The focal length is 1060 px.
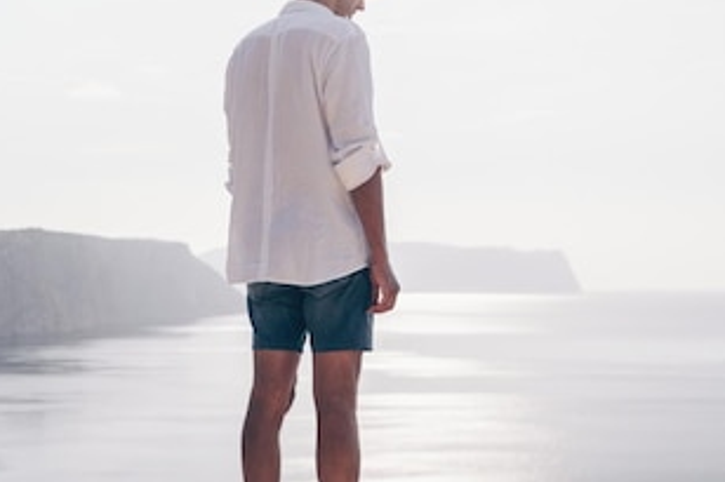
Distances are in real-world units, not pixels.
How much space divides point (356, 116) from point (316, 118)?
0.18 m

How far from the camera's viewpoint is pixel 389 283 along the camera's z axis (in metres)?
4.52

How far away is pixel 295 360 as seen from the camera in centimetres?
484

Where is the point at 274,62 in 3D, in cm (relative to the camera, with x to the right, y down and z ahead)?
(-38, -77, 456)

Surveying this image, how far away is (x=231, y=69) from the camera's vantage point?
4775 millimetres

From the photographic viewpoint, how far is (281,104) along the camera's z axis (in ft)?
14.9

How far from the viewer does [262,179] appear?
4642 mm

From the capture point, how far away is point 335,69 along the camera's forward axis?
445 cm

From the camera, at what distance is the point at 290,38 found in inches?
179

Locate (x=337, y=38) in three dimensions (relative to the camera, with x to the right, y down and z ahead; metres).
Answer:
(-0.11, -0.85, 4.48)

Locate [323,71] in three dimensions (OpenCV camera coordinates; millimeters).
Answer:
(-167, -715, 4488)

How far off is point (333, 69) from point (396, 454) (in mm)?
75416

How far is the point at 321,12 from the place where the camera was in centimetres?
463

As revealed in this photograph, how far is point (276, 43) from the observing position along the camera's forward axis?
4.58 metres
